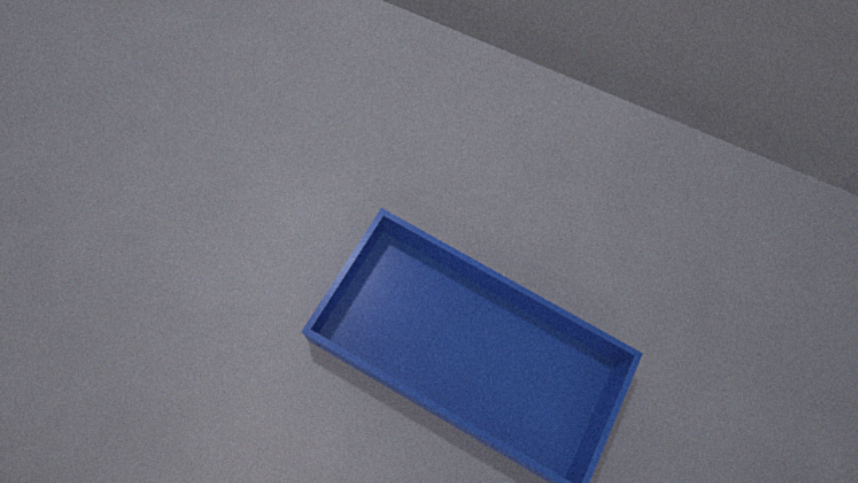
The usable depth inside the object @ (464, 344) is 2.6 cm.
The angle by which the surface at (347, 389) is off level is 0 deg.
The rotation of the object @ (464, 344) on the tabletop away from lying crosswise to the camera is 29 deg.
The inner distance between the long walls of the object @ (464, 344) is 7.3 cm.
